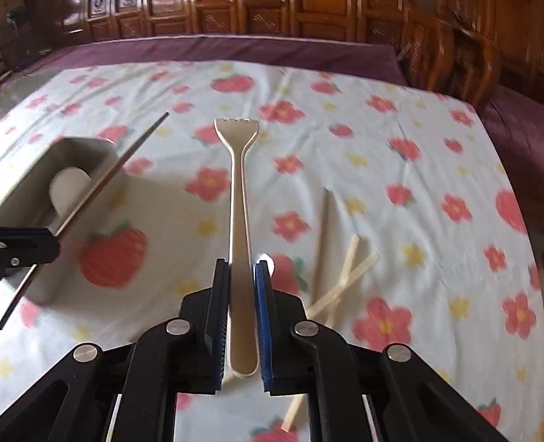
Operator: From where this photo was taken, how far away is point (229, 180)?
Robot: 34.8 cm
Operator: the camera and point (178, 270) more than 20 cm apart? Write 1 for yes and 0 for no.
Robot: 1
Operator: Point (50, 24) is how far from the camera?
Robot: 118.3 cm
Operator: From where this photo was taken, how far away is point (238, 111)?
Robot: 44.6 cm
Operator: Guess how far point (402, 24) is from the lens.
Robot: 88.4 cm
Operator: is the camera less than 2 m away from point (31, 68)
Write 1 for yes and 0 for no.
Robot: 1
